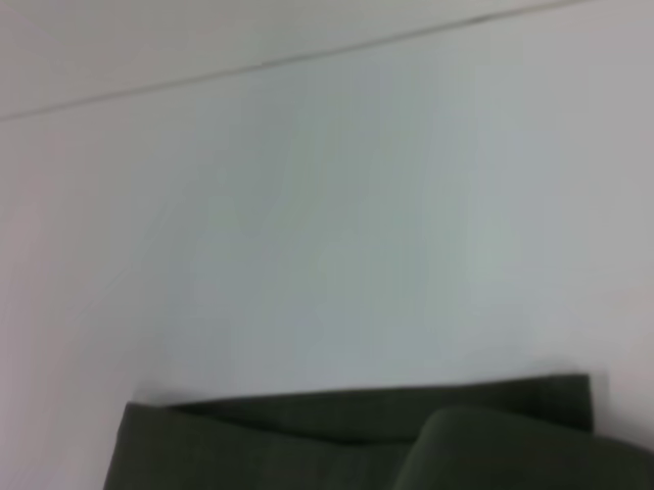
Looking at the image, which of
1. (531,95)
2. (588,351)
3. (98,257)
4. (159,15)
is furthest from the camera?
(159,15)

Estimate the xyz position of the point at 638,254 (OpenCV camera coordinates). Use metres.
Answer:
(0.122, 0.003, 0.251)

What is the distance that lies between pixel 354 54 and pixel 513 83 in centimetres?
9.9

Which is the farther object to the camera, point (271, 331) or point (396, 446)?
point (271, 331)

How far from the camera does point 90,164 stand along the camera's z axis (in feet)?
1.430

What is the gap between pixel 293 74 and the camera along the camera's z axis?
379 millimetres

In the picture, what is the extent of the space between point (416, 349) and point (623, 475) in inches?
3.76

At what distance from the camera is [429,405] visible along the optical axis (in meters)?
0.261

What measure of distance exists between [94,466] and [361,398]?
0.158 meters

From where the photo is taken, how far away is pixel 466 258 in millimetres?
283

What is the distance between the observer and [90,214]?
41.5 centimetres

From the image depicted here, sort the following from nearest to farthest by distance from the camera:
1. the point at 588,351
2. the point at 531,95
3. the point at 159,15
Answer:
the point at 588,351, the point at 531,95, the point at 159,15

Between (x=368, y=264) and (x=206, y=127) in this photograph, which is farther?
(x=206, y=127)

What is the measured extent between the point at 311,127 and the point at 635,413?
0.220m

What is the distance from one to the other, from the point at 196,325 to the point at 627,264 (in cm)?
21.5

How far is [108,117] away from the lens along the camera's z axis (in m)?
0.447

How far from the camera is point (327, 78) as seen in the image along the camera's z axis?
36.5cm

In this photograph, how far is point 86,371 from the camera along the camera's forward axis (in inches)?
14.29

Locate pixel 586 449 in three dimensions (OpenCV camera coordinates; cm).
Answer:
(8.7, 7.0, 21.7)

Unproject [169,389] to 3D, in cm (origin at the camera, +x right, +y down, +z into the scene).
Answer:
(-8.7, 7.6, 33.0)

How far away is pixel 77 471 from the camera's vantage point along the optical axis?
13.25 inches

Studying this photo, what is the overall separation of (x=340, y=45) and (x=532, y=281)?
0.616 feet
